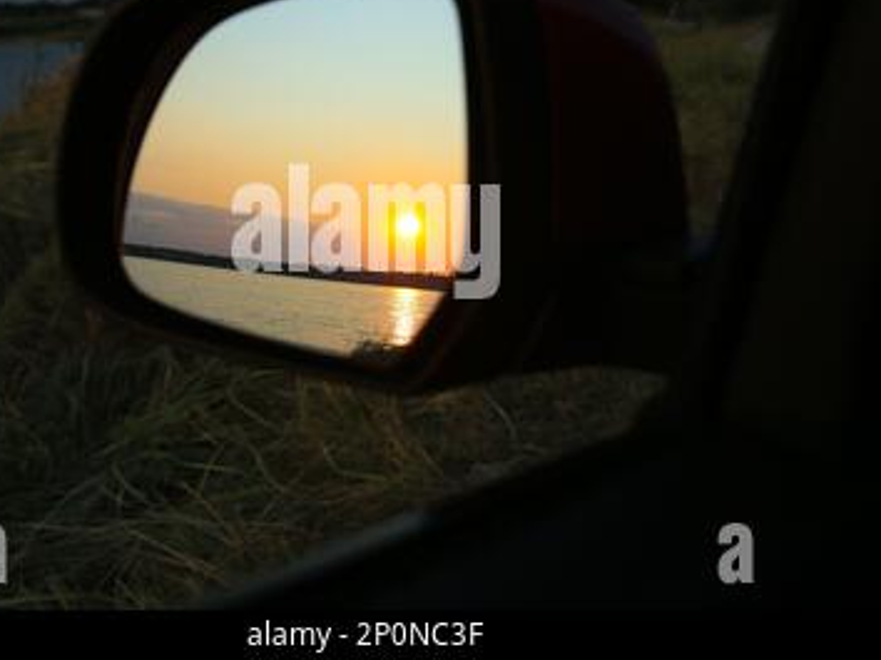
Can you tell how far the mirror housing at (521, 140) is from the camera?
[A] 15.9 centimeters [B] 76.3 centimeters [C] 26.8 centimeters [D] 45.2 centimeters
[B] 76.3 centimeters

